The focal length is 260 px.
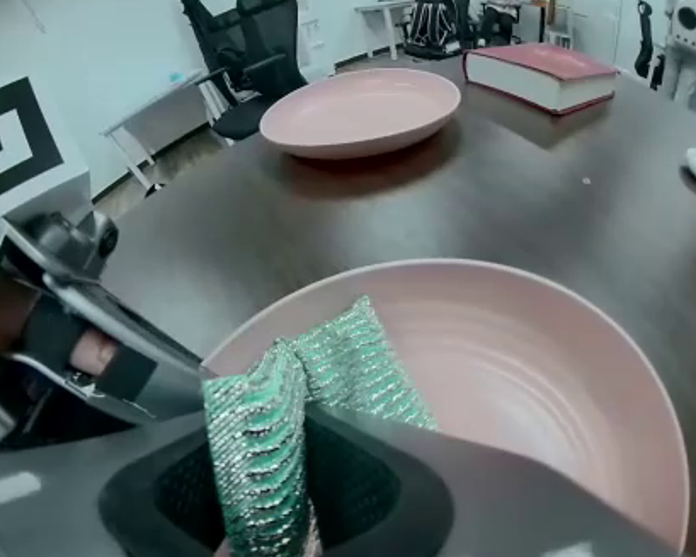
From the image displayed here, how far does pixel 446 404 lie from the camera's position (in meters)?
0.12

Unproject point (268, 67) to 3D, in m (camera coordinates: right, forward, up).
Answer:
(-0.335, 1.034, 1.058)

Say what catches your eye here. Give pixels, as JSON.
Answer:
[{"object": "green mesh scouring cloth", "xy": [320, 353]}]

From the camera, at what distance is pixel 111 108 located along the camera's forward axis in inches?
65.20

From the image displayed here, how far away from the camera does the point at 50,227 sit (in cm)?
4.9

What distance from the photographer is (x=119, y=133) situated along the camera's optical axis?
6.136 feet

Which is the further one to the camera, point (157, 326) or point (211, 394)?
point (157, 326)

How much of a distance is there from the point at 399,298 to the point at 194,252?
19.9 centimetres

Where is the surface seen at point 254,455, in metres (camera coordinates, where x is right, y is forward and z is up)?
(-0.028, 0.071, -0.059)

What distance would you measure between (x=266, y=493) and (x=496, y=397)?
11.2 centimetres

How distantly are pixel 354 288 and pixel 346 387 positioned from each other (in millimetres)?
48

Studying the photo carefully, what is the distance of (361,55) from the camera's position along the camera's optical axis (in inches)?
115.51

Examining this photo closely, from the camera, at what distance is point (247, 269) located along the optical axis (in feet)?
0.66

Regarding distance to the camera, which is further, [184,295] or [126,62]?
[126,62]

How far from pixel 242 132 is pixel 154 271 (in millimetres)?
1252

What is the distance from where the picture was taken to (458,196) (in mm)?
218

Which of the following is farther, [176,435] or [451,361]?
[451,361]

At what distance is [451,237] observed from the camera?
0.19 metres
